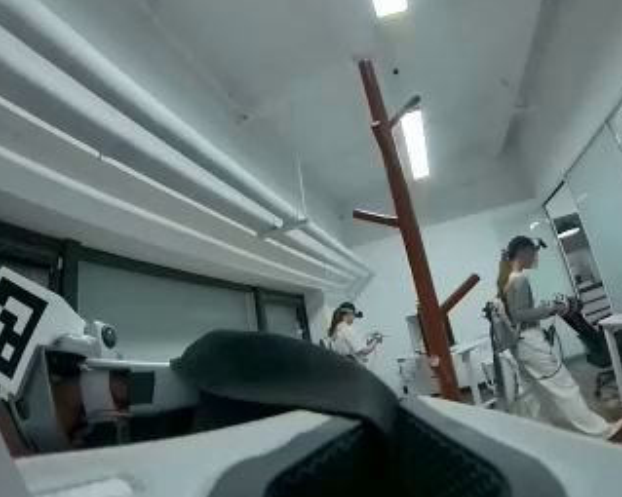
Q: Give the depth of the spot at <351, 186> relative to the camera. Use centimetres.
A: 434.4cm
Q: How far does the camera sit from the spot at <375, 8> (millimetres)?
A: 1442mm
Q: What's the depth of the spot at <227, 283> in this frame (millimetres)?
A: 2701mm
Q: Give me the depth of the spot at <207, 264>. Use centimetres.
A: 217.2cm
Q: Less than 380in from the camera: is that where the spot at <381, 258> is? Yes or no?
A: yes
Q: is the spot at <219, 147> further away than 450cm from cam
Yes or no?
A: no
